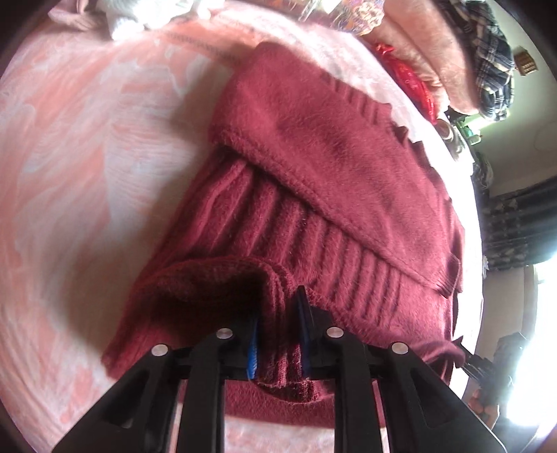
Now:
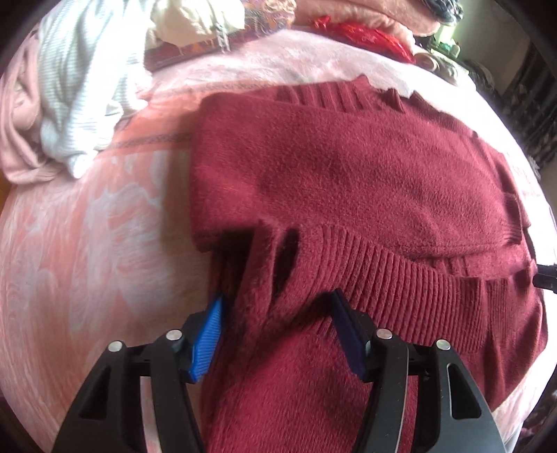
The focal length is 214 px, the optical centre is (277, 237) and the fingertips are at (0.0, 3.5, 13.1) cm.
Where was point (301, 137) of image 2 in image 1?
[325, 112]
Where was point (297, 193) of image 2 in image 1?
[303, 147]
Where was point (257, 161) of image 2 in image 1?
[285, 107]
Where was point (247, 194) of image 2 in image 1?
[268, 124]
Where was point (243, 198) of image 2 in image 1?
[264, 124]
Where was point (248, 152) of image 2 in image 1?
[282, 97]
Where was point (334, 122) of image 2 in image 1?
[353, 119]
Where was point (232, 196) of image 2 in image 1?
[257, 118]
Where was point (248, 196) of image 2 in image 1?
[268, 126]
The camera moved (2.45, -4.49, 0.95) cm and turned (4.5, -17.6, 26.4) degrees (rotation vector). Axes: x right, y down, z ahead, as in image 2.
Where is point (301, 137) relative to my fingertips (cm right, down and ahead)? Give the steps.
Match in image 1: (325, 112)
Lens distortion: too large to triangulate
Depth: about 17.0 cm
Right of the camera: about 2.1 cm
Down from the camera: about -8.6 cm
From the fingertips = (right, down, depth) - fingertips = (2.1, -8.6, 17.0) - (0.0, 3.5, 13.1) = (2.1, -12.1, 3.9) cm
Between the fingers? no
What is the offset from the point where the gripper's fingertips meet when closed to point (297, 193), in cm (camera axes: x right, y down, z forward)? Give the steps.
Match in image 1: (303, 147)
Lens distortion: too large to triangulate
Depth: about 15.6 cm
Right of the camera = (x - centre x) * depth / focal length = (297 - 277) * 15.6 / 214 = 1.5 cm
Down from the camera = (y - centre y) * depth / focal length = (193 - 237) * 15.6 / 214 = -3.2 cm
From the fingertips = (right, down, depth) - fingertips = (1.5, -3.2, 15.6) - (0.0, 3.5, 13.1) = (1.5, -6.7, 2.5) cm
Between the fingers? no
